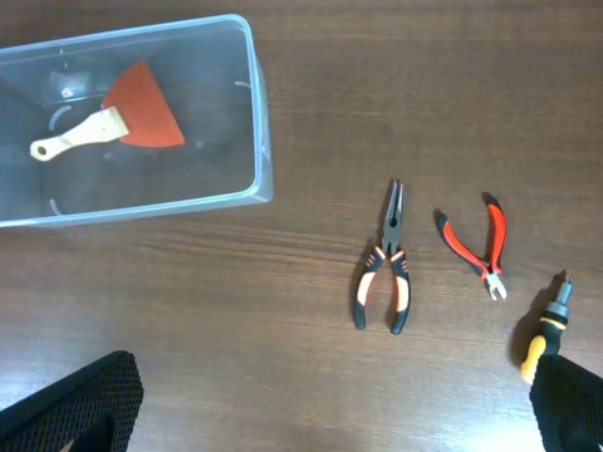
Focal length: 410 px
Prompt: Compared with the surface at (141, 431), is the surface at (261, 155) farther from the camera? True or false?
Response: False.

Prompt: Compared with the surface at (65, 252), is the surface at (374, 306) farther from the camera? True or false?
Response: False.

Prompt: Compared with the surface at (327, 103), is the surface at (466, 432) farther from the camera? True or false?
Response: False.

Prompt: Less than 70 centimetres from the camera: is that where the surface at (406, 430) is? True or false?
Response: True.

